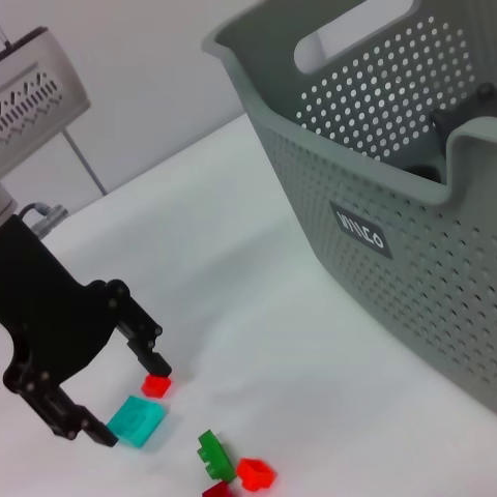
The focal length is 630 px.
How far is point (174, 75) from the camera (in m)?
0.791
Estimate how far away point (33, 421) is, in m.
0.493
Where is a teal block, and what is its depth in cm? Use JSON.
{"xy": [137, 420], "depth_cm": 42.6}
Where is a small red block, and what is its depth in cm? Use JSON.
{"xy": [154, 386], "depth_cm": 44.7}
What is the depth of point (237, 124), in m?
0.818
